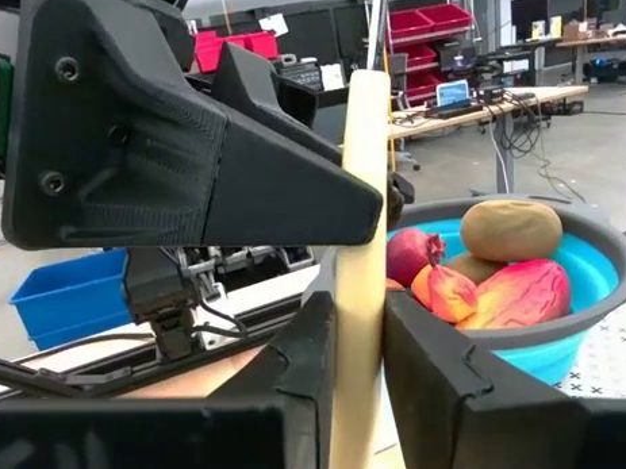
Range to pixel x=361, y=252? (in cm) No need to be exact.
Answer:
About 9 centimeters.
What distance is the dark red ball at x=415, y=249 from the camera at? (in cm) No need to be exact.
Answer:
About 33 centimeters.
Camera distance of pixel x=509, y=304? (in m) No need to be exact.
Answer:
About 0.27 meters.
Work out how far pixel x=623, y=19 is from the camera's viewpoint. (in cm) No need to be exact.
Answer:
About 514 centimeters.
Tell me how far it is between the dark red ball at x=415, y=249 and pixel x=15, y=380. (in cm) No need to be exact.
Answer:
About 49 centimeters.
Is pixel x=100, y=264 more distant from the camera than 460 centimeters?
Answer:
No.
